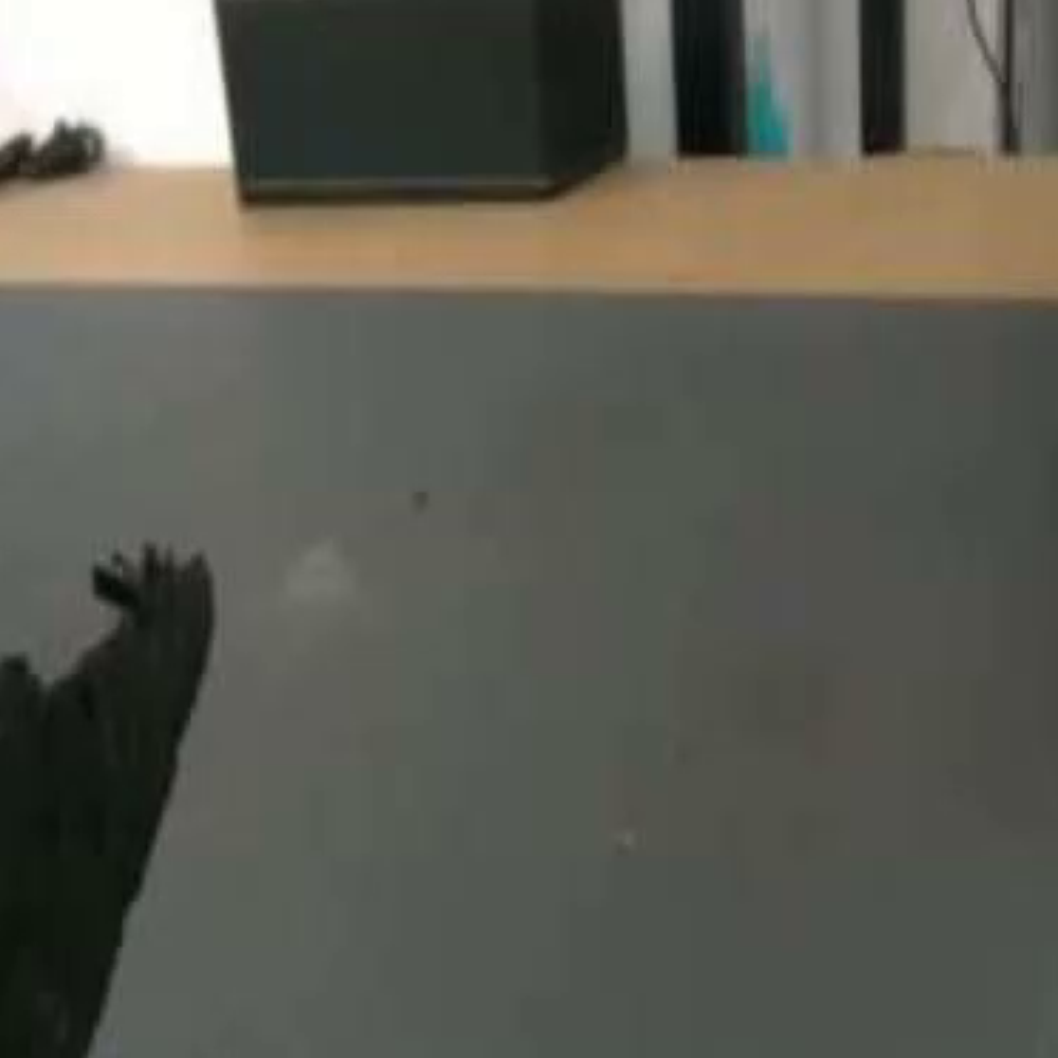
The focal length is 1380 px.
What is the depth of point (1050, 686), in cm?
31.3
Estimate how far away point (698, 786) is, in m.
0.294
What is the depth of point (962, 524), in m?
0.384
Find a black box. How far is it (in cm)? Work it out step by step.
Position in the image: (456, 75)
Edges: (229, 95), (621, 64)
Size in pixels = sqrt((621 - 229)^2 + (95 - 64)^2) = 393 px
True size: about 22.7 cm
Depth = focal length * true size / size in pixels = 1380 * 22.7 / 393 = 79.7 cm
